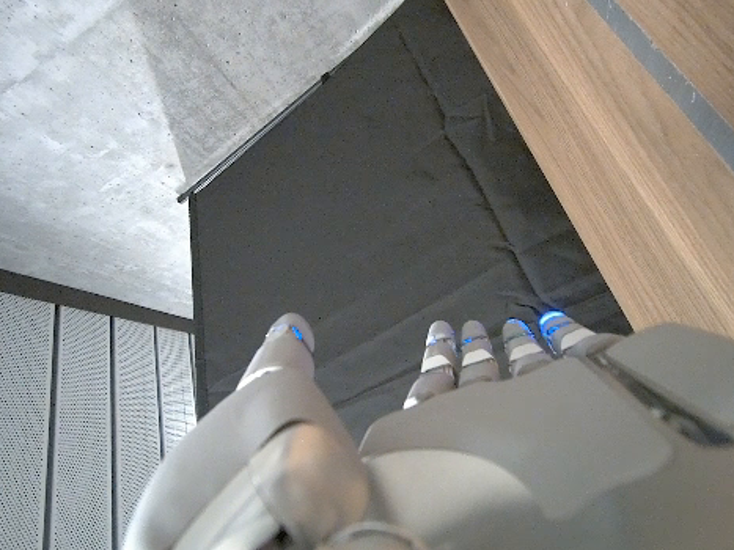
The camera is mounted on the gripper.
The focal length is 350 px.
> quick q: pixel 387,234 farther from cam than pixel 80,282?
No
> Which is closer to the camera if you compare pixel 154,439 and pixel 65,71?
Pixel 65,71 is closer.
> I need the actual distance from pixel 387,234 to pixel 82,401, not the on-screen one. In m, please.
1.32 metres or so.
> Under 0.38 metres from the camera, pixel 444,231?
No
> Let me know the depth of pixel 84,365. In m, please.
Maybe 1.36 metres.
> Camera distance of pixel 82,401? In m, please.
1.30 metres or so.
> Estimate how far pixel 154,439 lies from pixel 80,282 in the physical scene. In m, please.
That's roughly 0.65 metres.
